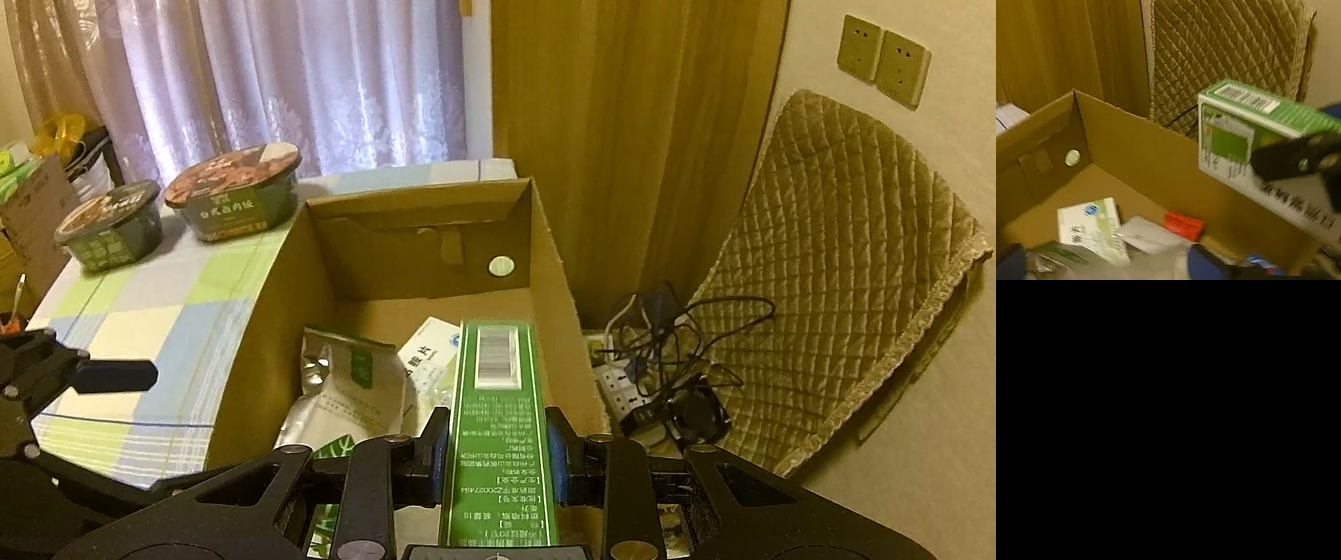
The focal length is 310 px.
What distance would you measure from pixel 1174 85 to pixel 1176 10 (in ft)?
0.69

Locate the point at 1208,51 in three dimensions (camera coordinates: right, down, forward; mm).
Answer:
(102, -219, 754)

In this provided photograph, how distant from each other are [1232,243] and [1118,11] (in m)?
0.70

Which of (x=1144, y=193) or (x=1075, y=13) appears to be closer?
(x=1144, y=193)

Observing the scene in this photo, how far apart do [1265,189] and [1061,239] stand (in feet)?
0.83

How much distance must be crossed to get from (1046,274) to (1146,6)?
819mm

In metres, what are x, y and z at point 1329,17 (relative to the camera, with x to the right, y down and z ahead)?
(0.360, -0.267, 0.584)

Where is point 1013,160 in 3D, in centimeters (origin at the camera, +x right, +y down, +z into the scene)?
(-18.5, 2.2, 34.5)

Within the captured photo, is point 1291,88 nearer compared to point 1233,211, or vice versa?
point 1233,211

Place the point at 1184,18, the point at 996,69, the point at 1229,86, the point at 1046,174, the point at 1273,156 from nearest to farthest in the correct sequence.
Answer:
the point at 1273,156
the point at 1229,86
the point at 1046,174
the point at 996,69
the point at 1184,18

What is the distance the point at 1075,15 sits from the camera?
705 mm

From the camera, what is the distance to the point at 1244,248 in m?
0.33

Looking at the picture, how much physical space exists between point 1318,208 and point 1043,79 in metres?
0.69

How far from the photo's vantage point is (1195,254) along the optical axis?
0.412ft

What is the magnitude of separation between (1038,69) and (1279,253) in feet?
2.06

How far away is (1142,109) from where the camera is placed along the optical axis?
41.88 inches

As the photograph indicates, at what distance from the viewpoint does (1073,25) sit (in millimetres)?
709

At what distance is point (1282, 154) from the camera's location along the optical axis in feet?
0.47

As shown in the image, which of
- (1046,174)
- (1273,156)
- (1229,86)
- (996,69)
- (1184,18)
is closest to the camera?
(1273,156)

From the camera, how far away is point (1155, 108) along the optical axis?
3.054 ft

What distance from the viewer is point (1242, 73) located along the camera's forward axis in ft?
2.36

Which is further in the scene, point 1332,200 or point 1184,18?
point 1184,18

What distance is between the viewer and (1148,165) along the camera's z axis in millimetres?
369
